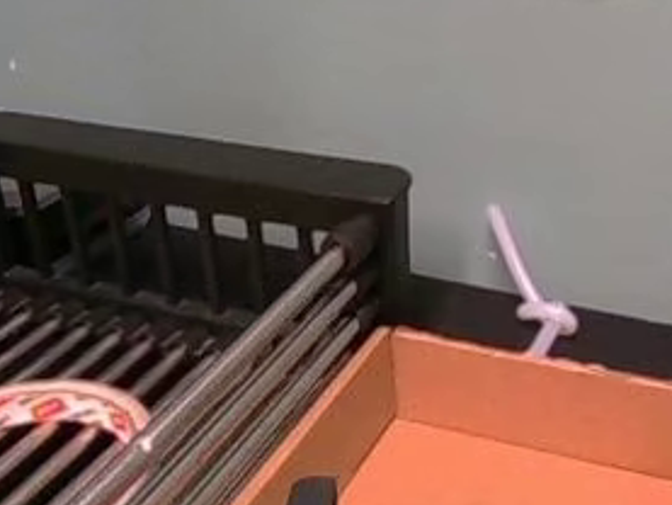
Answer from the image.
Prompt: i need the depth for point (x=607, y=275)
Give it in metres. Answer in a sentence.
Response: From where the picture was taken, point (x=607, y=275) is about 0.426m away.

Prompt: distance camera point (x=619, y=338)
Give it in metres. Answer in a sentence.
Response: Point (x=619, y=338) is at a depth of 0.405m.

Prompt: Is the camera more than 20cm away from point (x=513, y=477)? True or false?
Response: true

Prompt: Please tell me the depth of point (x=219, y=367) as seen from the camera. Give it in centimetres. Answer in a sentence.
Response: The camera is separated from point (x=219, y=367) by 27.7cm.

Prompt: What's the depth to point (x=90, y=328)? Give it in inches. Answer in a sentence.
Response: Looking through the camera, point (x=90, y=328) is about 16.8in away.

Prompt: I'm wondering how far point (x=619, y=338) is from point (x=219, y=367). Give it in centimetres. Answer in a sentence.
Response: The segment joining point (x=219, y=367) and point (x=619, y=338) has a length of 20.1cm.

